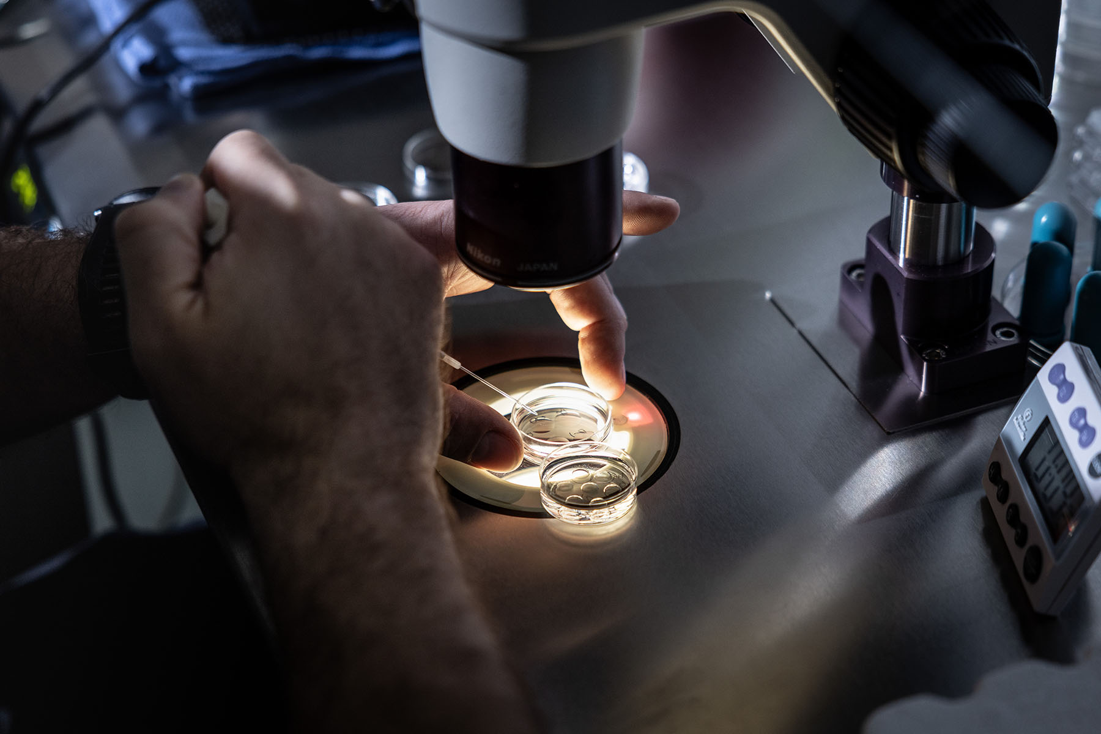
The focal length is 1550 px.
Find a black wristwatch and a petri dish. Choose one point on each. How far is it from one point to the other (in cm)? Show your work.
Black wristwatch: pixel (108, 301), depth ≈ 55.0 cm
Petri dish: pixel (561, 418), depth ≈ 54.1 cm
Offset across the image ≈ 16.6 cm
Depth offset = 55.0 - 54.1 = 0.9 cm
Straight-line distance = √(offset across the image² + depth offset²) = √(16.6² + 0.9²) = 16.6 cm
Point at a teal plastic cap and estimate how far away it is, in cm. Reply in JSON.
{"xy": [1046, 293], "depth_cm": 54.6}
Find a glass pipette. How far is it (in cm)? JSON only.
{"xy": [484, 382], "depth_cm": 55.5}
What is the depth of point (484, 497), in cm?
51.2
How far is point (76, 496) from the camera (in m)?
0.703
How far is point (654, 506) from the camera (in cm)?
50.6
